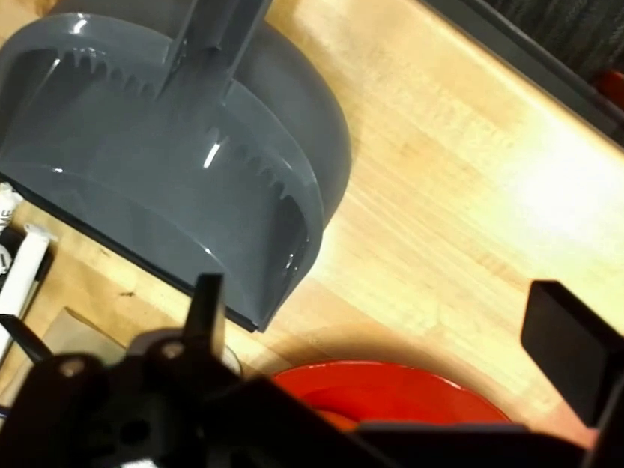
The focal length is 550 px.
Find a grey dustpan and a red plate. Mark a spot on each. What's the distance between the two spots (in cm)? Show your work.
Grey dustpan: pixel (155, 138), depth ≈ 35.6 cm
Red plate: pixel (389, 385), depth ≈ 40.7 cm
Gap in the image plane ≈ 23.8 cm
Depth gap = 40.7 − 35.6 = 5.1 cm
Straight-line distance = √(gap in the image plane² + depth gap²) = √(23.8² + 5.1²) = 24.3 cm
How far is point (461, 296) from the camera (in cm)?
37.9
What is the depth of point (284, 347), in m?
0.435
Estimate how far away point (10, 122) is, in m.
0.360
